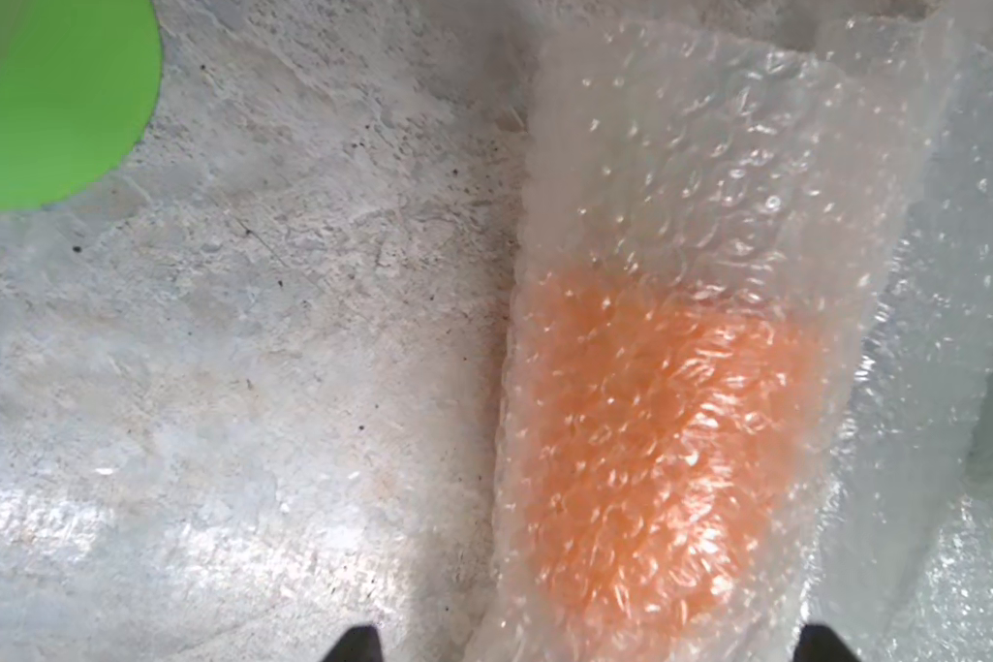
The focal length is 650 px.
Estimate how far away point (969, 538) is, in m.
0.326
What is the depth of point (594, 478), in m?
0.159
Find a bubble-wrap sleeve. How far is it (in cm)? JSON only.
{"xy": [724, 168], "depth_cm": 15.1}
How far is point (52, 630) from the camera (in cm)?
17.0
